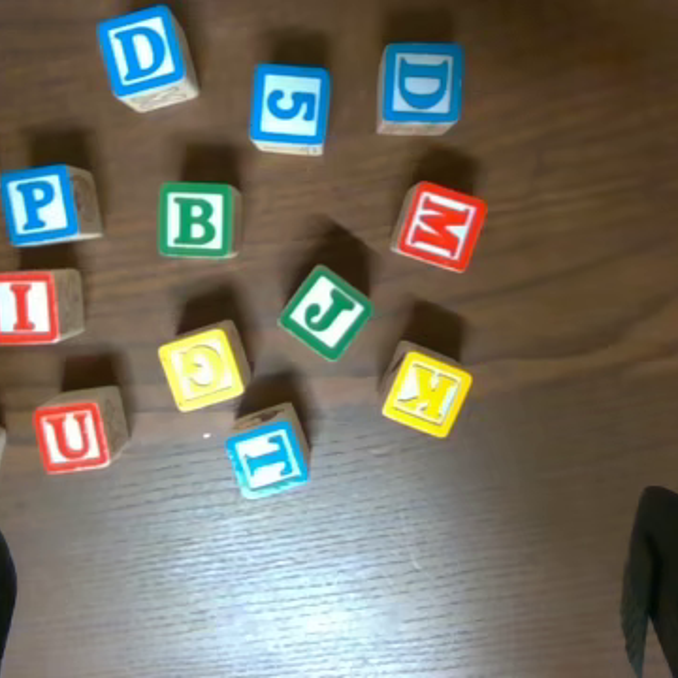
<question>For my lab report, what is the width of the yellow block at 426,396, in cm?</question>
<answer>roughly 3.1 cm</answer>
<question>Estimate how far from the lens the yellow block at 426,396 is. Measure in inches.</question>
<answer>Approximately 10.2 in.</answer>
